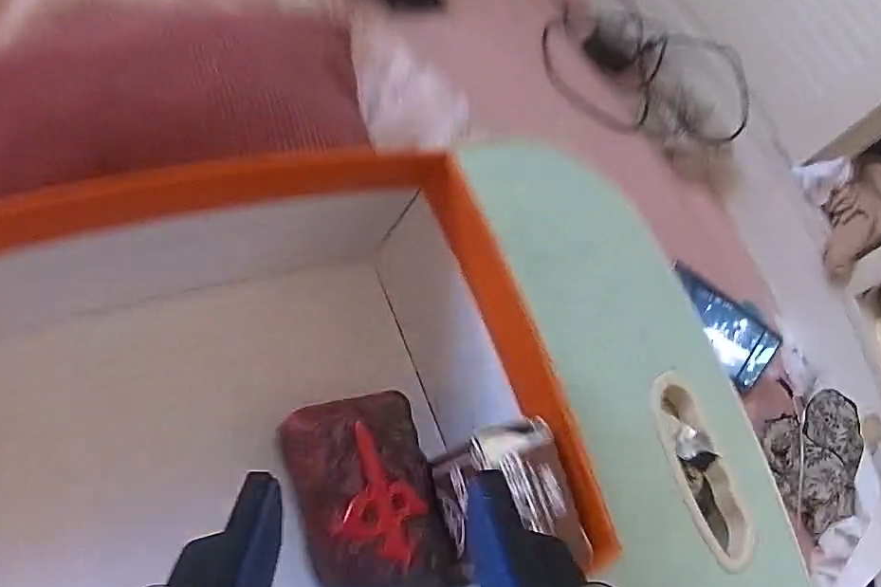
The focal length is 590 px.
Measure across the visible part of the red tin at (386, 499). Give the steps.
True size ≈ 3.8 cm
Endpoints: (301, 523), (433, 486)
Size in the image = √((433 − 301)² + (523 − 486)²) = 137 px
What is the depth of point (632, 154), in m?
0.603
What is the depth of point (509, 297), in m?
0.156
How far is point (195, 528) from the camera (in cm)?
16.4
